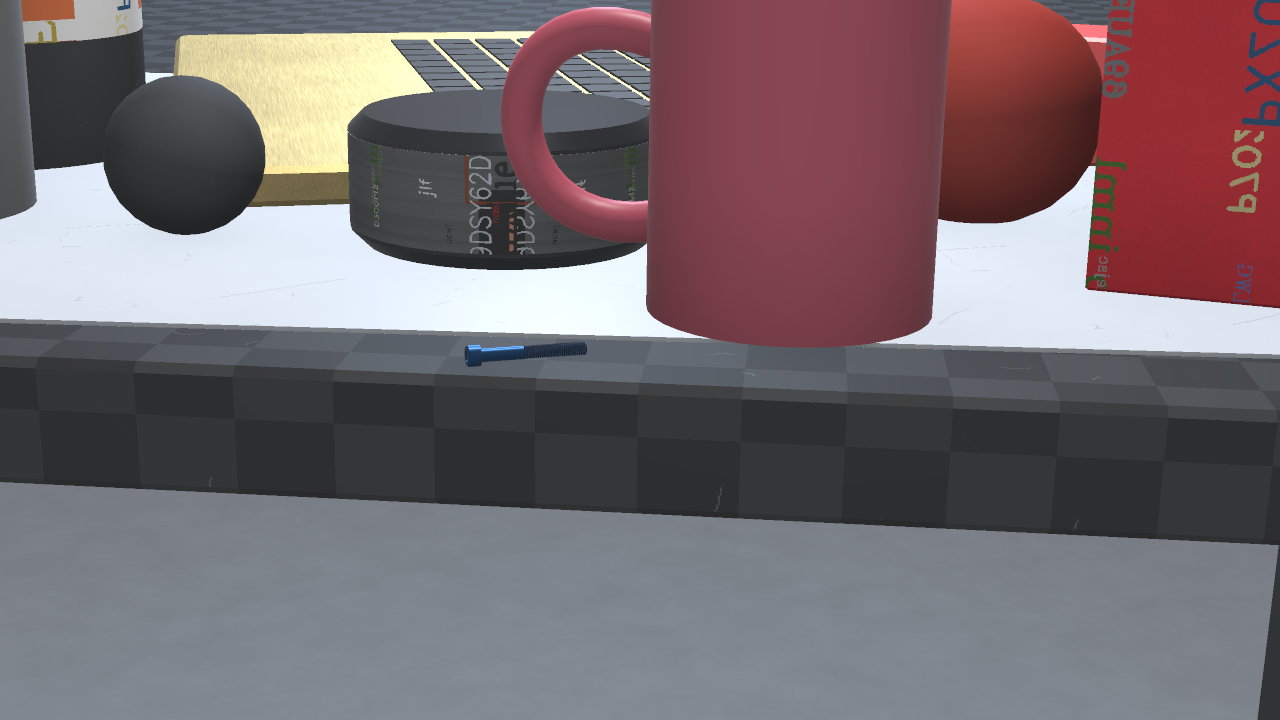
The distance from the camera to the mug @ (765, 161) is 0.394m.
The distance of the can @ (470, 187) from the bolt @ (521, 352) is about 0.081m.
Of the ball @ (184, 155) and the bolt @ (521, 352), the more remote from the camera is the ball.
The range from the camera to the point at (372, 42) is 0.826m.
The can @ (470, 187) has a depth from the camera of 0.459m.
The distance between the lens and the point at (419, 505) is 2.235m.
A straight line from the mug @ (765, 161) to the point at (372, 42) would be 0.467m long.
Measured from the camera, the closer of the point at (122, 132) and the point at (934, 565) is the point at (122, 132).
